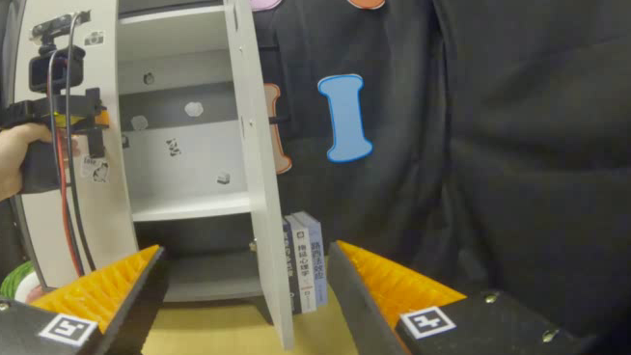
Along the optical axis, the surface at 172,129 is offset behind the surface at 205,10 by ten centimetres.
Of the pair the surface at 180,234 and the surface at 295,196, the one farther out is the surface at 295,196.
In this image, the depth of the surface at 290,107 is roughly thirty-eight centimetres.
